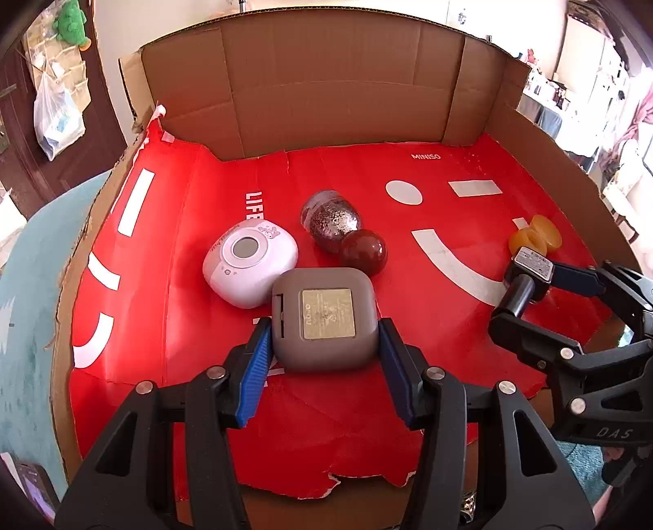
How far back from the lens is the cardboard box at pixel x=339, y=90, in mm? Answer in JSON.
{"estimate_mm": 182}
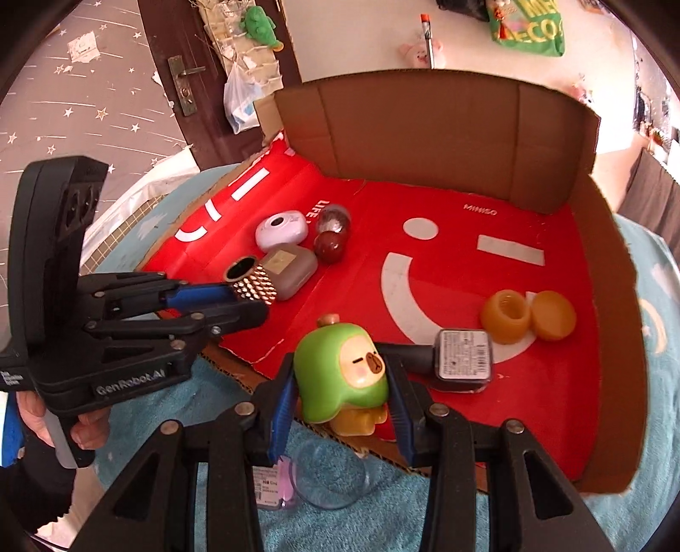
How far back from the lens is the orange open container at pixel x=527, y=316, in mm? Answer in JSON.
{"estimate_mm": 135}
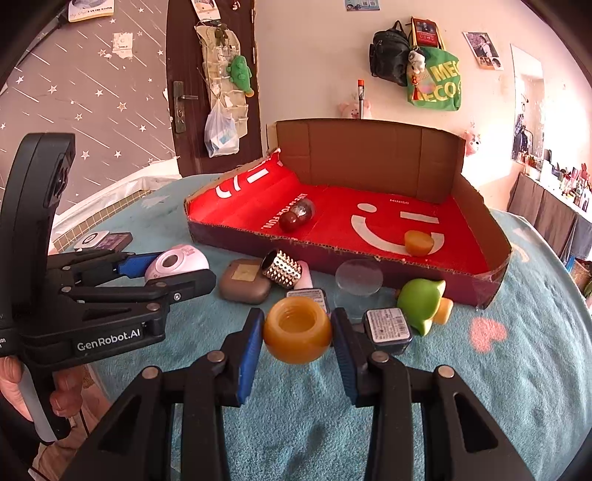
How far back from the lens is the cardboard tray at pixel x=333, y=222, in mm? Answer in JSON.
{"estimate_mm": 307}
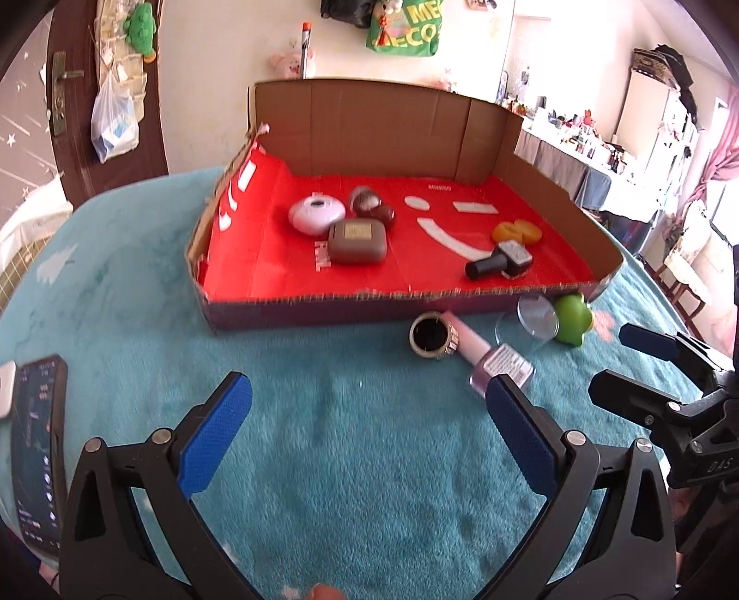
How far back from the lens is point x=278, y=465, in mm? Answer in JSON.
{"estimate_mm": 123}
